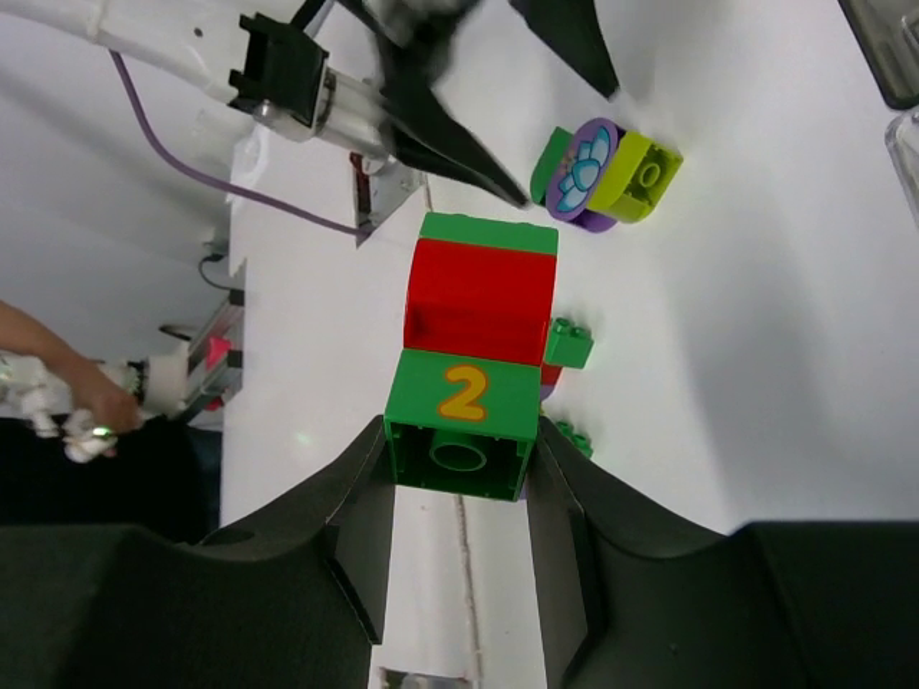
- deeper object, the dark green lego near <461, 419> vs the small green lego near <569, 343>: small green lego
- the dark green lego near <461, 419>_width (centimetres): 3
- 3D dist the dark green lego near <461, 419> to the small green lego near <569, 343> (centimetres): 23
